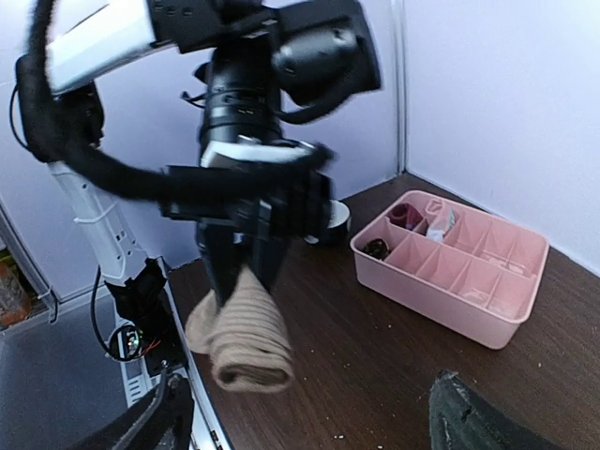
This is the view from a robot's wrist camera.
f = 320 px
Pick the nearer of the surface at (436,399) and the surface at (525,65).
1: the surface at (525,65)
2: the surface at (436,399)
Answer: 2
Pick the nearer of the surface at (264,267) and the surface at (517,412).
1: the surface at (517,412)
2: the surface at (264,267)
Answer: 2
Pick the nearer of the surface at (173,402) and the surface at (551,387).
1: the surface at (551,387)
2: the surface at (173,402)
Answer: 2
I want to know how far the surface at (225,65) is from the camera.
1: 11.9 cm
2: 4.5 cm
3: 19.4 cm
4: 7.3 cm
Answer: 3
How far off is the surface at (551,387) from the surface at (264,267)?
1: 107.6 cm
2: 165.9 cm
3: 45.3 cm
4: 69.8 cm
Answer: 3
So how far is the surface at (436,399) from the surface at (517,412)?
1: 38.4 cm
2: 67.8 cm
Answer: 1
